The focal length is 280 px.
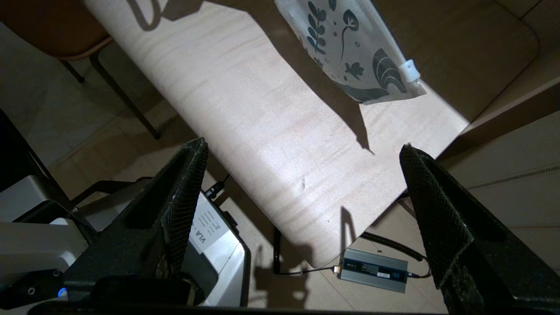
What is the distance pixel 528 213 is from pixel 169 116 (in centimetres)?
116.4

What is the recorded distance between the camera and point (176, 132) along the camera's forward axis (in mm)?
1132

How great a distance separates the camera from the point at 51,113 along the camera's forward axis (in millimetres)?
1150

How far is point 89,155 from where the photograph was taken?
3.606ft

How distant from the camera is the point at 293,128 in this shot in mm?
279

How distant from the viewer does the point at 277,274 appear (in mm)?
1012

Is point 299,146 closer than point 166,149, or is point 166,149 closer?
point 299,146

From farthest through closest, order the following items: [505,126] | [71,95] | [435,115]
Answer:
[71,95]
[435,115]
[505,126]

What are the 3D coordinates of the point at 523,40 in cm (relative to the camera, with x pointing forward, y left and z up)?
(31.3, -27.3, 13.2)

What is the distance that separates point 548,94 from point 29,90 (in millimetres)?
1611

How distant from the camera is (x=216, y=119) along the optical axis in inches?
11.19

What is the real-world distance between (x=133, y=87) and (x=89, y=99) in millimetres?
185

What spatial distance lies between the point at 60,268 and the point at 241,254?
16.61 inches

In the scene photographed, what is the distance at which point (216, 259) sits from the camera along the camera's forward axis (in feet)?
2.44

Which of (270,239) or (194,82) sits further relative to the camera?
(270,239)

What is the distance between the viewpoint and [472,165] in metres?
0.61

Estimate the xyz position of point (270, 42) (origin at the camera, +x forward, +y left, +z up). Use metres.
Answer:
(0.305, 0.012, 0.125)

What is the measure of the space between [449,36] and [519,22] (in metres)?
0.09

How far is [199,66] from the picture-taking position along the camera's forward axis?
0.30 meters

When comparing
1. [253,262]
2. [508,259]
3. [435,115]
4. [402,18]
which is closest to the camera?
[508,259]

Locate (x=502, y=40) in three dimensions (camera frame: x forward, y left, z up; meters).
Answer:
(0.312, -0.248, 0.131)

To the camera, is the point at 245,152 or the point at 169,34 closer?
the point at 245,152

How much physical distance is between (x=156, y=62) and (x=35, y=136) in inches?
46.69
